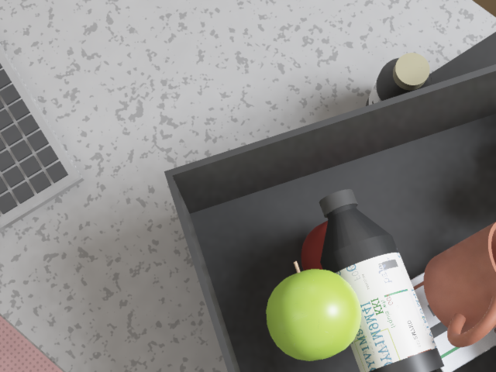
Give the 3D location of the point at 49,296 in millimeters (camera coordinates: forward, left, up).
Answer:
(738, 192, -107)

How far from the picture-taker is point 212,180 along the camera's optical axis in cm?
64.5

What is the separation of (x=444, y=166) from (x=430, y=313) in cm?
15.1

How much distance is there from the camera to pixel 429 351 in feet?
1.916

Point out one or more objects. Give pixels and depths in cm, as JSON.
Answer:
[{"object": "mug", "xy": [464, 287], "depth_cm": 58.6}]

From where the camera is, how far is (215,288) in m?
0.734

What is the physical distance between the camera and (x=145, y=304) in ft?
2.413

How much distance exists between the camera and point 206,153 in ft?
2.517

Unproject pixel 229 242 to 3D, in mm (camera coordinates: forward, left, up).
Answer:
(743, 18, -55)

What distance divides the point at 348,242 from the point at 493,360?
0.223 meters

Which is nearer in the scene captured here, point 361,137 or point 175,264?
point 361,137

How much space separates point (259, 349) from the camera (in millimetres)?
721

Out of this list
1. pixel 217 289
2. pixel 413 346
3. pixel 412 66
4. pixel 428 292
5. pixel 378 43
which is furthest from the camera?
pixel 378 43

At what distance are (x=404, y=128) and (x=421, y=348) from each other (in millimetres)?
210

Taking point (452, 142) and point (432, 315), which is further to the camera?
point (452, 142)

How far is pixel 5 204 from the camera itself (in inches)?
29.12

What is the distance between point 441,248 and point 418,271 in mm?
33

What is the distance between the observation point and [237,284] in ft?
2.409
